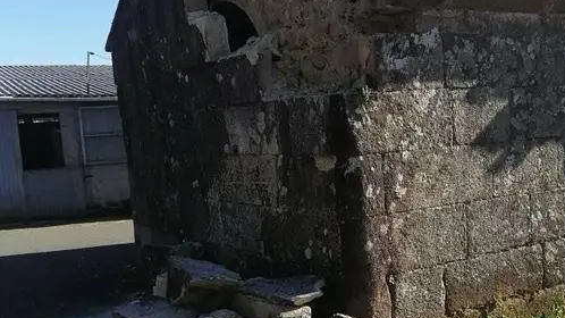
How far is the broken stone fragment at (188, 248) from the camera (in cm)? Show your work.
Edge pixels: (171, 248), (204, 251)
Actual size: about 31.4 cm
Apparent size = sqrt((204 - 171)^2 + (251 - 248)^2) = 33 px
Focal length: about 640 px
Depth = focal length * actual size / apparent size = 640 * 31.4 / 33 = 609.0 cm
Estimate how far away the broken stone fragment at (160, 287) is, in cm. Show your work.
Edge pixels: (163, 272), (162, 298)
Actual size: about 23.1 cm
Apparent size = sqrt((163 - 162)^2 + (298 - 272)^2) = 26 px
Depth = focal length * actual size / apparent size = 640 * 23.1 / 26 = 568.6 cm
